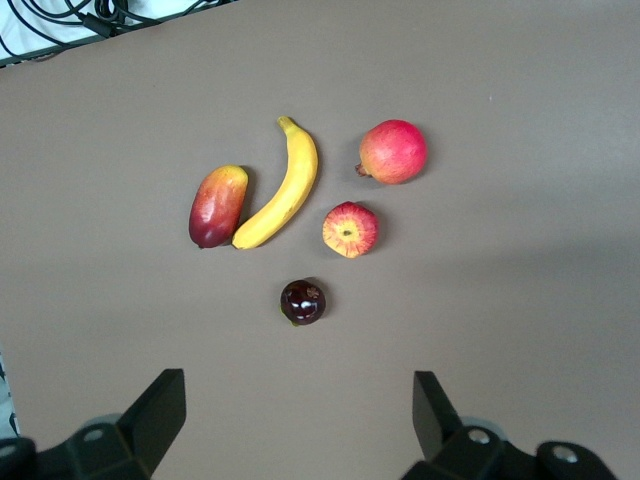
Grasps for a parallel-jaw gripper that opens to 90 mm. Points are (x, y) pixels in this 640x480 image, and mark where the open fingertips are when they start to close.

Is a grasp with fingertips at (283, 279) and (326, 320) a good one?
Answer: Yes

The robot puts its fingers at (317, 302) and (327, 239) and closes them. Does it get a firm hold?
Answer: No

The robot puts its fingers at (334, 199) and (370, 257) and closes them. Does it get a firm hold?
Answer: Yes

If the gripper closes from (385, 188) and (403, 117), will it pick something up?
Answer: Yes

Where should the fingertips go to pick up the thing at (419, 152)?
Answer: [[354, 163], [428, 143]]

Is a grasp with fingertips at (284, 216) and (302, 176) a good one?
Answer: No

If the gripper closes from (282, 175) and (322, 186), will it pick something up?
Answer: Yes

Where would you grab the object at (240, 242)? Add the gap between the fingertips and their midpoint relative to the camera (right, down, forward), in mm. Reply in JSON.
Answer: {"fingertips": [[274, 189], [313, 204]], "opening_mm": 59, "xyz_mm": [-40, -65, 531]}

